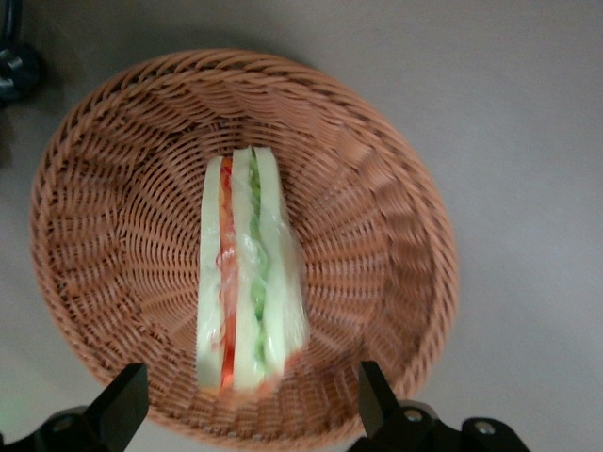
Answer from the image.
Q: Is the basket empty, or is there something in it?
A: Something is in it
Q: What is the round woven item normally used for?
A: Holding or carrying things
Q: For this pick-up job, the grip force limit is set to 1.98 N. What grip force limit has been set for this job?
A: The grip force limit is 1.98 N.
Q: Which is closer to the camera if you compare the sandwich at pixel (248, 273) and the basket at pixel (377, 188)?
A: That's the sandwich.
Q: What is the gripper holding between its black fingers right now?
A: Nothing, it's empty
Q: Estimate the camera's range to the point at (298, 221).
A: Looks like 26.1 centimetres.
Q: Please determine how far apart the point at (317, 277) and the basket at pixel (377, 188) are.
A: They're about 8.2 centimetres apart.
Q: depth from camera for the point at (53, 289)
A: I'd say 24.5 centimetres.
